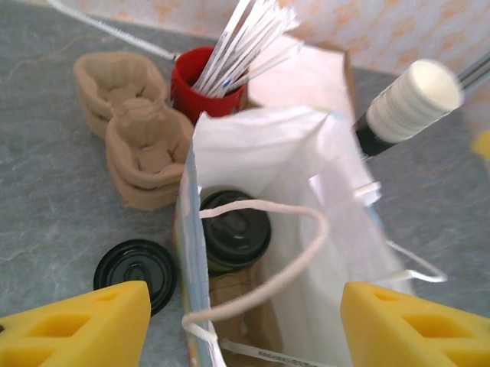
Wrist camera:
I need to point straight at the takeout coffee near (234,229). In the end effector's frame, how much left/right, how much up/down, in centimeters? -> left: 1.1 cm; down: 11.1 cm
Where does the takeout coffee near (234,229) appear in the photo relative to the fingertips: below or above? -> above
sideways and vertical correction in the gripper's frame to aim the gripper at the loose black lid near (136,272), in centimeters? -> left: 12.9 cm; down: 17.8 cm
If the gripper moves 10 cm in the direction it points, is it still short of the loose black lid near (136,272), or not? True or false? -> true
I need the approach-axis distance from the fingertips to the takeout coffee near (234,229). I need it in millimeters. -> 198 mm
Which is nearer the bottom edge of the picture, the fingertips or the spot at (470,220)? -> the fingertips
